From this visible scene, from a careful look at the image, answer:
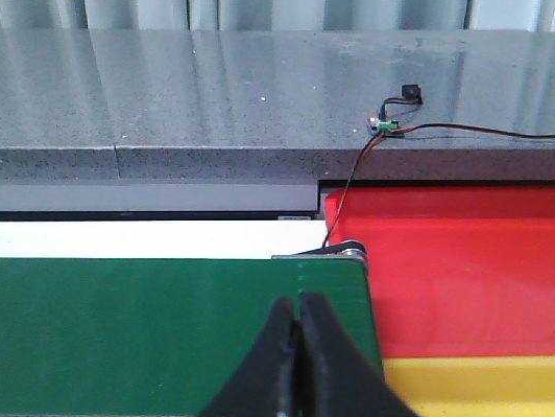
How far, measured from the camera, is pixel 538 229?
56.9 centimetres

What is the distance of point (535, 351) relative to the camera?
379mm

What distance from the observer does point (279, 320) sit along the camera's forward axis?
0.328 ft

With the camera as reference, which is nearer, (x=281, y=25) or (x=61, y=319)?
(x=61, y=319)

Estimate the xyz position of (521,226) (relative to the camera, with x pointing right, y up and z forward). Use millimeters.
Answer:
(274, -20, 574)

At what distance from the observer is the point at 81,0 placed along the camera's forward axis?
1.145 meters

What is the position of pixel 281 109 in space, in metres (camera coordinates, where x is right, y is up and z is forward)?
(0.005, 0.127, 0.657)

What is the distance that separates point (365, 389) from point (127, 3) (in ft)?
3.877

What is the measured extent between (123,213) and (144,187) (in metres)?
0.049

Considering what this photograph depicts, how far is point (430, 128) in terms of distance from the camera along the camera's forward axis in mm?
585

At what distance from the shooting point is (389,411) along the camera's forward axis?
70 mm

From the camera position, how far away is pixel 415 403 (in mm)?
378

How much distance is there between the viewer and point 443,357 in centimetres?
37.6

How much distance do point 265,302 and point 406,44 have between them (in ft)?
2.403

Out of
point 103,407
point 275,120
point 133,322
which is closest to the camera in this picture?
point 103,407

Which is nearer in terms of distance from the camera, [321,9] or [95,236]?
[95,236]

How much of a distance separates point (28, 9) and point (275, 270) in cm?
105.6

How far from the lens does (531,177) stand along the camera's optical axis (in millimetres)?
548

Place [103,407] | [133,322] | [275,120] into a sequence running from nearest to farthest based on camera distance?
[103,407]
[133,322]
[275,120]

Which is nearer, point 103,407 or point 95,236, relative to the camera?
point 103,407

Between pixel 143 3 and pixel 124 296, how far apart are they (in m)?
0.865

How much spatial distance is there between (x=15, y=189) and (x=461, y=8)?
0.903m

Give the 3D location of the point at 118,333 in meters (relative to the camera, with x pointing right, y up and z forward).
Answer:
(-0.107, -0.084, 0.355)
